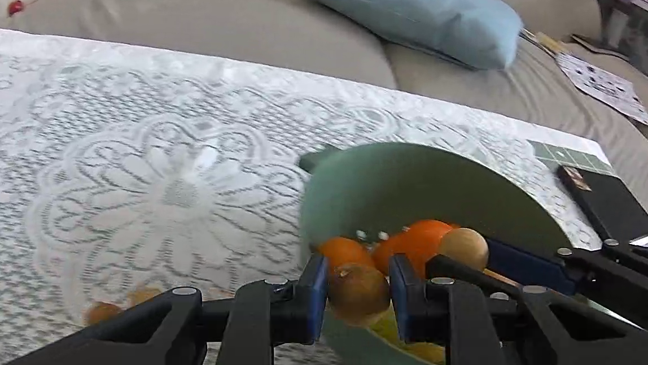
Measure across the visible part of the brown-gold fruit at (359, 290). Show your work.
True size ≈ 2.2 cm
Edges: (359, 264), (359, 325)
Apparent size = 325 − 264 = 61 px
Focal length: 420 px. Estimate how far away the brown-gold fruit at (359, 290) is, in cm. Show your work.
Depth = focal length × true size / apparent size = 420 × 2.2 / 61 = 15.1 cm
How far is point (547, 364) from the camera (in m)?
0.069
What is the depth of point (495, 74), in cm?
80.3
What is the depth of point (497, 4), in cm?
86.3
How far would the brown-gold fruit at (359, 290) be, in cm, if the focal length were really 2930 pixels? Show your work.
Depth = focal length × true size / apparent size = 2930 × 2.2 / 61 = 105.7 cm
